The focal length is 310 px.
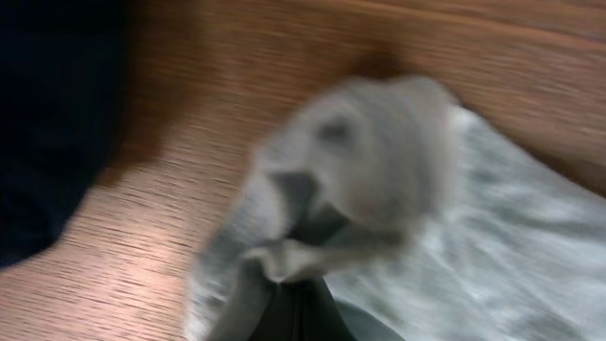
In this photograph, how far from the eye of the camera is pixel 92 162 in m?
0.085

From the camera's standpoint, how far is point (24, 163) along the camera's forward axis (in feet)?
0.235

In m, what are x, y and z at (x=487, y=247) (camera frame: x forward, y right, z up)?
(0.086, 0.052, -0.022)

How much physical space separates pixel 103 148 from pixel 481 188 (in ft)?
0.340

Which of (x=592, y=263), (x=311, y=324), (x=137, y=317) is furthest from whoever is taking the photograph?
(x=137, y=317)

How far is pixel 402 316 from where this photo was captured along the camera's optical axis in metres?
0.098

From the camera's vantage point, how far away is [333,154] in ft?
0.279

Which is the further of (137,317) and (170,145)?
(137,317)

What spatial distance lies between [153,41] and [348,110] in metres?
0.056

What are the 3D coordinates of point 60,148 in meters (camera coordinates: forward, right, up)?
(0.077, -0.060, 0.005)

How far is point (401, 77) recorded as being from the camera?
0.077 meters

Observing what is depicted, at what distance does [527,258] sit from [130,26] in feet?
0.411

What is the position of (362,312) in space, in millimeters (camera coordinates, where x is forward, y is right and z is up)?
(101, 19, -46)

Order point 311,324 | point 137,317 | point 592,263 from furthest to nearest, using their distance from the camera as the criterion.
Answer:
1. point 137,317
2. point 592,263
3. point 311,324

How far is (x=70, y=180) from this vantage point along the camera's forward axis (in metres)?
0.080

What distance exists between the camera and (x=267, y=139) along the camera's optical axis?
0.087 meters

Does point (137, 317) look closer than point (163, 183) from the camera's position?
No

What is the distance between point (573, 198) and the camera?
3.08 inches

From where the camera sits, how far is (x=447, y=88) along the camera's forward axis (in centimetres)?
7.6

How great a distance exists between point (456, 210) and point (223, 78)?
73 millimetres

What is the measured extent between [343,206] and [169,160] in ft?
0.177

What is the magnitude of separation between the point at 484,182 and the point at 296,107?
0.054m

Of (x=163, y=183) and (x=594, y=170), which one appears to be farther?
(x=163, y=183)
